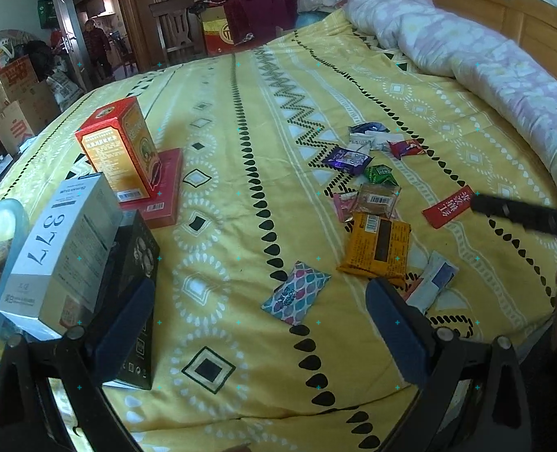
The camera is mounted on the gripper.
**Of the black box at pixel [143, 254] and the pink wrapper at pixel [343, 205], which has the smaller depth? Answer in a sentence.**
The black box is nearer.

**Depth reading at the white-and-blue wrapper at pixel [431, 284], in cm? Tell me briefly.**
Close to 21.8 cm.

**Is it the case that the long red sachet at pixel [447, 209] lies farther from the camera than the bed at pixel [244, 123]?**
No

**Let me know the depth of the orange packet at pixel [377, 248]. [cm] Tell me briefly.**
Somewhere near 26.0 cm.

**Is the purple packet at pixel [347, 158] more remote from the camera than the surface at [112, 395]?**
Yes

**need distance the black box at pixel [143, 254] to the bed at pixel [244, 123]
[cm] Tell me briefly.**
Roughly 35.5 cm in a straight line.

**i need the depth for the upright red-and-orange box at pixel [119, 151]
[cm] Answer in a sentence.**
I'd say 26.2 cm.

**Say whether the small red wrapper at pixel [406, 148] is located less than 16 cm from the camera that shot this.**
No

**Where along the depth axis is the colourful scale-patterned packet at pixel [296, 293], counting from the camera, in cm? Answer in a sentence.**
I'd estimate 24.7 cm.

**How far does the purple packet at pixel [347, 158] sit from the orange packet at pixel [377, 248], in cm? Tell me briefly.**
Looks like 17.4 cm.

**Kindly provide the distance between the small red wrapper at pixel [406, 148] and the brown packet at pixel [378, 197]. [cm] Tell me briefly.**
Around 16.3 cm.

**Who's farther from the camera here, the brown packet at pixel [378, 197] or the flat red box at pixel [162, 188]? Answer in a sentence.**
My answer is the flat red box.

